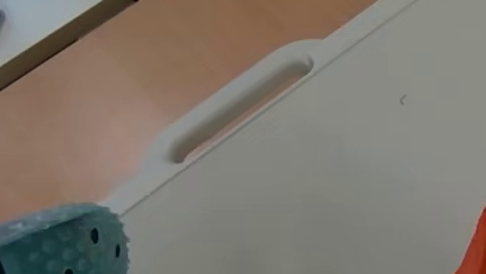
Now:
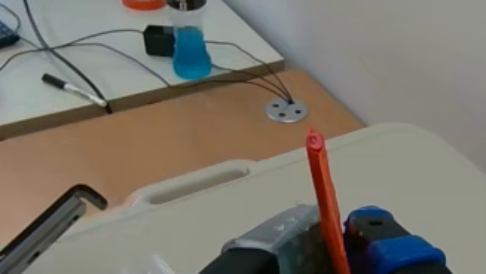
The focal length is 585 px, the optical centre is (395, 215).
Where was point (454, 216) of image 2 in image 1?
out of view
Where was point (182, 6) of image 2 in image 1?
out of view
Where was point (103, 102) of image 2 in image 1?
out of view
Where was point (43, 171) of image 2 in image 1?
[80, 102]
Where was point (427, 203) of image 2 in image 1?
out of view
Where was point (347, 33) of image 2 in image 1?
out of view
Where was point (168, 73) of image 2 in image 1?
out of view
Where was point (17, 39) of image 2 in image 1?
out of view
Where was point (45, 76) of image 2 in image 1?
out of view
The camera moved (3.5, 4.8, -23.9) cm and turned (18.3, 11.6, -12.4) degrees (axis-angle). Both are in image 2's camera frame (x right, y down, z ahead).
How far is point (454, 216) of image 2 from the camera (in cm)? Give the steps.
Same point in image 1: out of view, so can't triangulate
Estimated depth ~ 59.4 cm
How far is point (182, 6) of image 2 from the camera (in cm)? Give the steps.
Same point in image 1: out of view, so can't triangulate
Estimated depth ~ 97.1 cm
